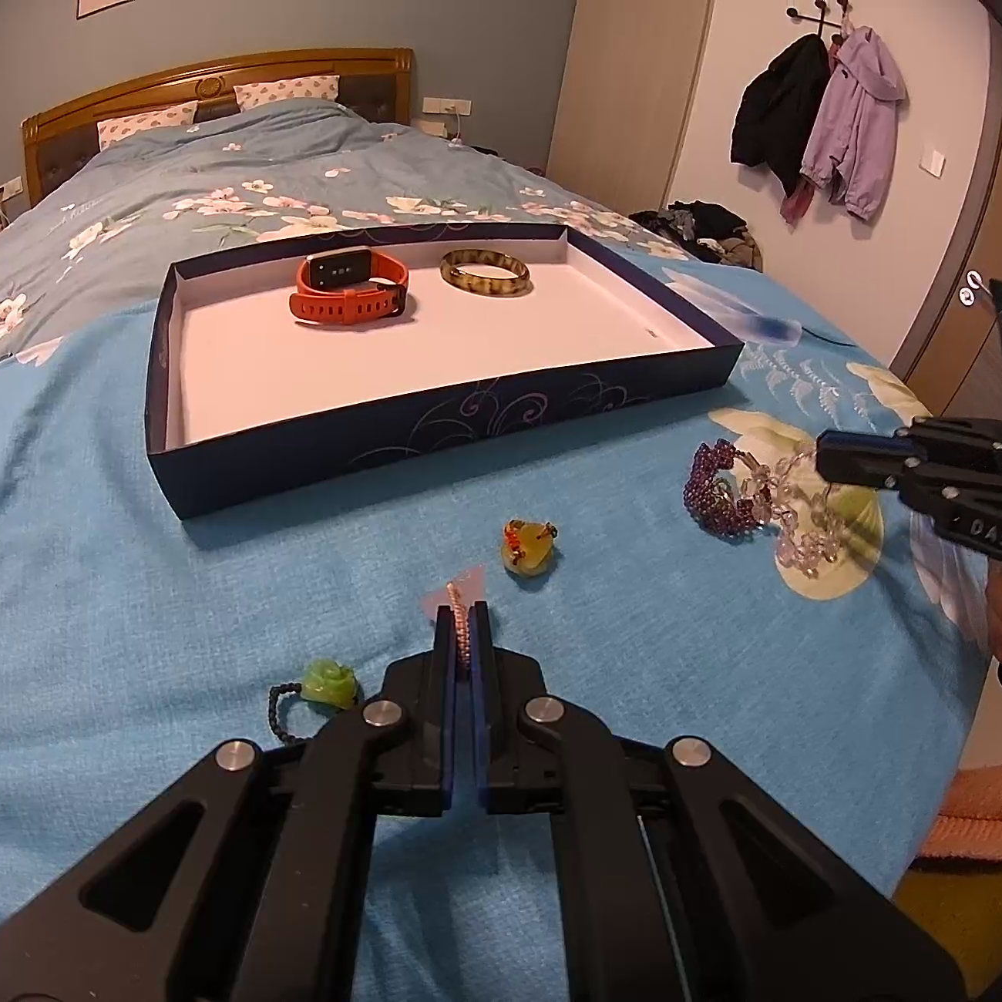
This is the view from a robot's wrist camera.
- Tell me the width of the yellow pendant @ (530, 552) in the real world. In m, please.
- ~0.018 m.
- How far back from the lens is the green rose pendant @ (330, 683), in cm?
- ~11.3 cm.
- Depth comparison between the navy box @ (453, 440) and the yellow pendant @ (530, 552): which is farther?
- The navy box.
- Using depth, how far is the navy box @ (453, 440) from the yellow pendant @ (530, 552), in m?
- ~0.058 m.
